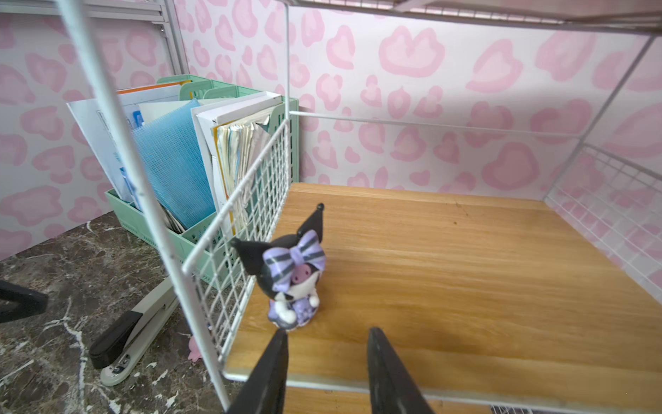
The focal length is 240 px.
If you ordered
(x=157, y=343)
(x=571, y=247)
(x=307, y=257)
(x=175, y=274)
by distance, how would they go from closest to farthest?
(x=175, y=274) → (x=307, y=257) → (x=571, y=247) → (x=157, y=343)

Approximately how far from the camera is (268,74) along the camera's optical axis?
1.721ft

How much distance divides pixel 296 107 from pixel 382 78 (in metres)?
0.17

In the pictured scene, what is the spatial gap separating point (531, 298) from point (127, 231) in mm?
707

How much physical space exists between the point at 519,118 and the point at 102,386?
67.8 centimetres

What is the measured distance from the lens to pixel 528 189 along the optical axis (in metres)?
0.38

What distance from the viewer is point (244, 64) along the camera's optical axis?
543 mm

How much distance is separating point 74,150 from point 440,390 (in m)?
0.78

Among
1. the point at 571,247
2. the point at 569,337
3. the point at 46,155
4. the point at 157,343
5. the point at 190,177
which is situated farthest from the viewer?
the point at 46,155

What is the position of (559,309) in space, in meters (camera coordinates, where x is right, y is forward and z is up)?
(0.156, 0.165, -0.066)

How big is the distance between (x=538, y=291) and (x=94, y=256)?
701 millimetres

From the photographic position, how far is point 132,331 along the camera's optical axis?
32.7 centimetres

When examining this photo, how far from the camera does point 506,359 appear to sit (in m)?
0.14

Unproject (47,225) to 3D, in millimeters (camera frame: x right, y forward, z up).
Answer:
(-645, 524, -40)

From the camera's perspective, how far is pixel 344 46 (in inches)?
16.56

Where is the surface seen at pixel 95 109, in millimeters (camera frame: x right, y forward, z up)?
(-431, 423, 167)

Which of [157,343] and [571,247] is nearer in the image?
[571,247]

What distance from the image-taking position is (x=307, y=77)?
48.1 cm

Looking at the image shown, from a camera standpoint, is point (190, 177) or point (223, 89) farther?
point (223, 89)

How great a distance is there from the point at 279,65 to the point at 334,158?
0.22 metres

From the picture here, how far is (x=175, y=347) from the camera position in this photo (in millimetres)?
360

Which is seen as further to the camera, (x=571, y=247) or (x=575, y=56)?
(x=575, y=56)

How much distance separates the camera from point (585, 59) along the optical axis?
292mm
